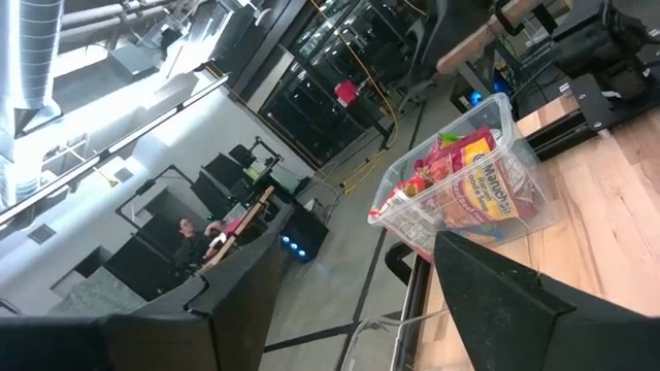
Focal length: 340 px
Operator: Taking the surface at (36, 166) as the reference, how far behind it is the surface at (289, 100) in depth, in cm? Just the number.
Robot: 195
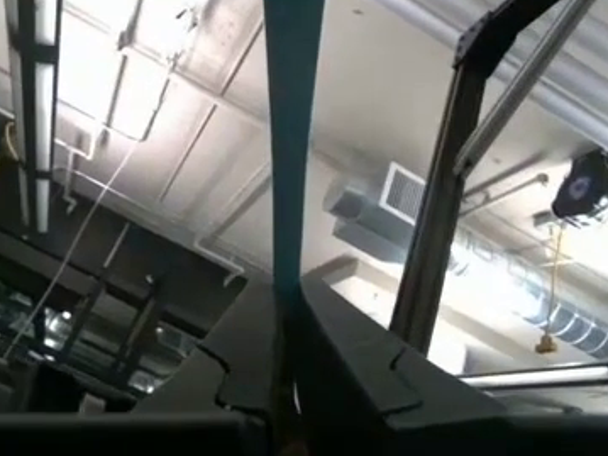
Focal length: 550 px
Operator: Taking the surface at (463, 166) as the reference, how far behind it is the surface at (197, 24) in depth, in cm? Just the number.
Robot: 201
